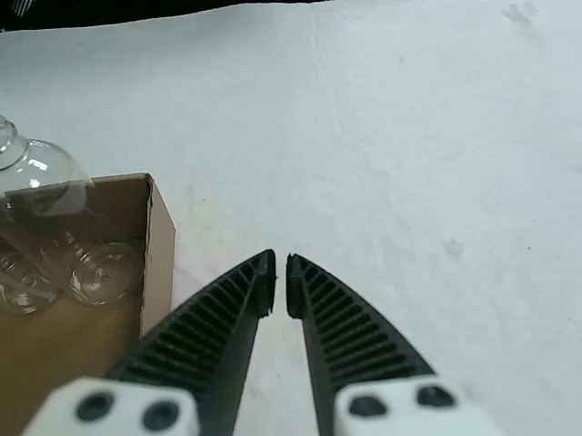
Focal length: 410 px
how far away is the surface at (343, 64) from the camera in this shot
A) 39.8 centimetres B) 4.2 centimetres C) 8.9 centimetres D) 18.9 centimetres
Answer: A)
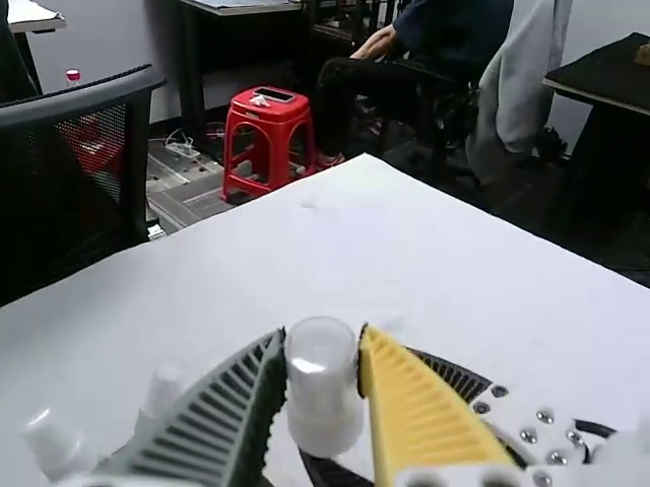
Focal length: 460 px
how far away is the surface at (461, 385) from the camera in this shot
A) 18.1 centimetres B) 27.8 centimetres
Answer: A)
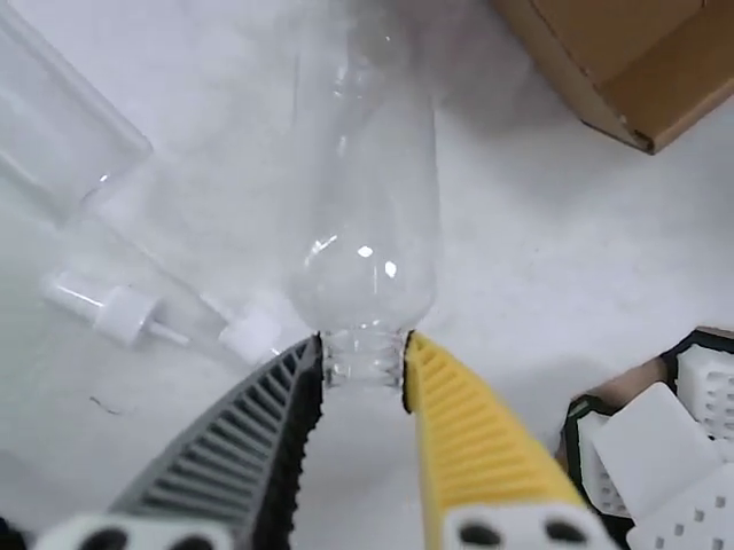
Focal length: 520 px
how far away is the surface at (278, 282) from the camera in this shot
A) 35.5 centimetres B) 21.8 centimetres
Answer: B)
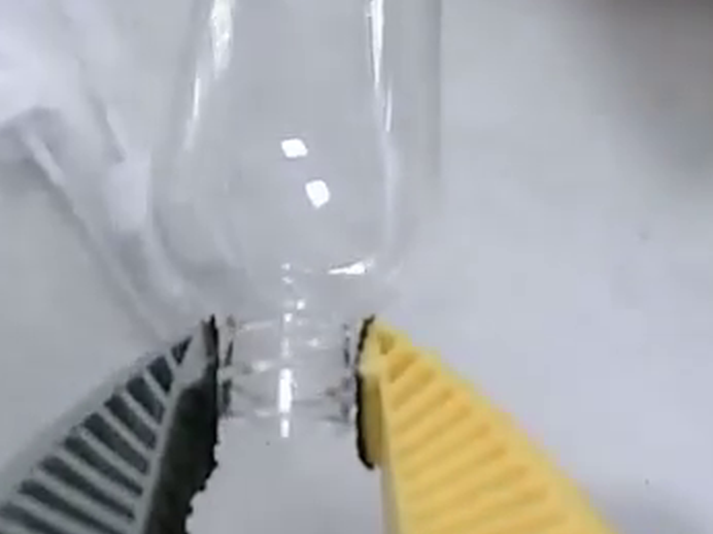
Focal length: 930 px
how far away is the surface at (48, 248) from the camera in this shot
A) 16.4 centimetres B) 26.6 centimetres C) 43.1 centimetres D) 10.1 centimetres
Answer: B)
